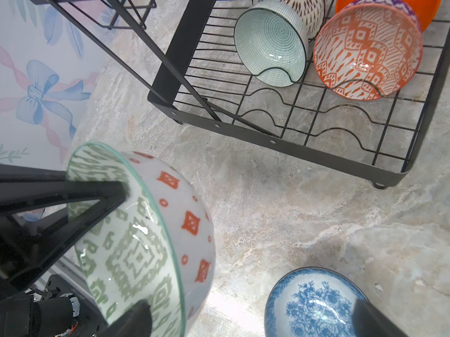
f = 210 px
Question: the depth at the blue-white floral bowl at x=313, y=316 (cm)?
Answer: 26.8 cm.

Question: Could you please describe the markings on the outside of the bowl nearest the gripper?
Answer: Its white outside is decorated with small orange-red motifs.

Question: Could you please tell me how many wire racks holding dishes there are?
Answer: There is one wire rack holding dishes.

Question: How far must the end effector travel sideways and vertically to aim directly at the blue-white floral bowl at x=313, y=316 (cm)?
Answer: 7.9 cm right, 16.6 cm down.

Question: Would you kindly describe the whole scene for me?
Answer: A black gripper is at a patterned bowl above a marbled, beige-grey surface. A dark wire rack holding several colourful patterned dishes stands at the top, and a blue and white dish sits near the bottom. Part of a pale surface decorated with bows and leaves shows at the upper left.

